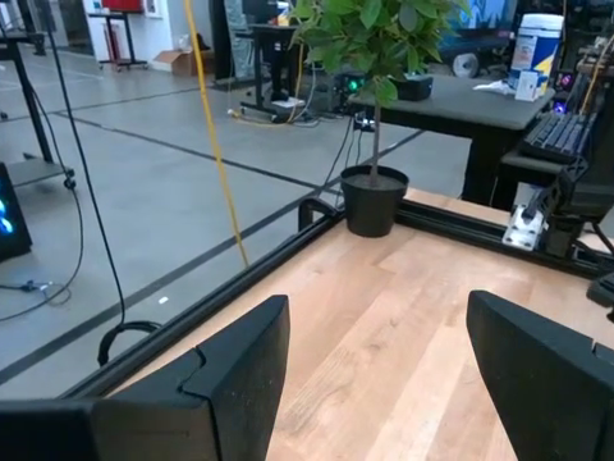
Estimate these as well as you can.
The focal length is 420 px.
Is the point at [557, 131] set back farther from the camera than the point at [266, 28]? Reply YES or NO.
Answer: NO.
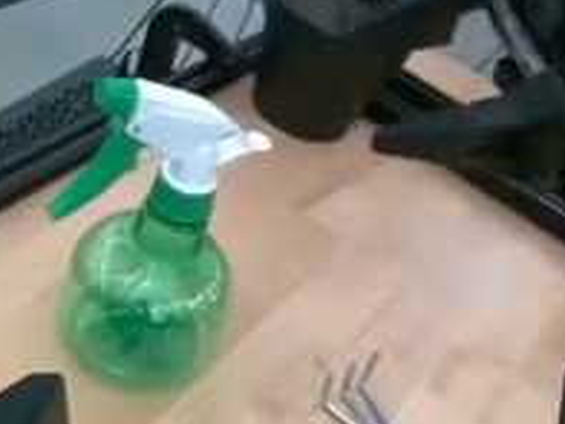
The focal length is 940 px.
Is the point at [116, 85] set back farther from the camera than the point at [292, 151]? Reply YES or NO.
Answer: NO.
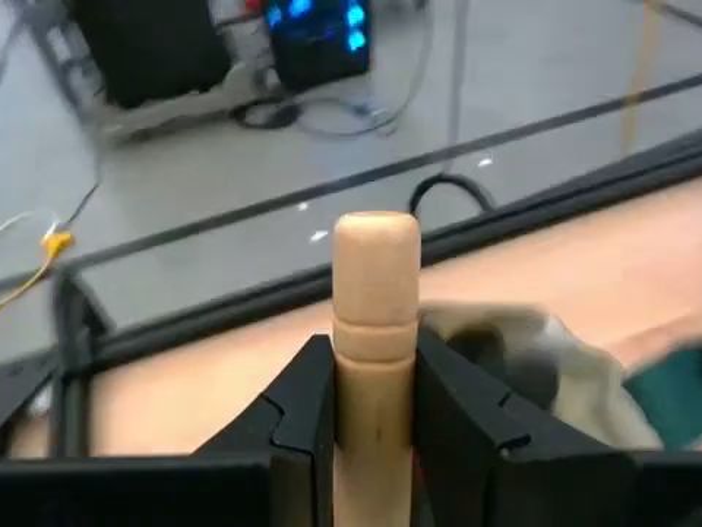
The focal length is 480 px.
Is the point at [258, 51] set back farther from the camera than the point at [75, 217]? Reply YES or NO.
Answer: YES.
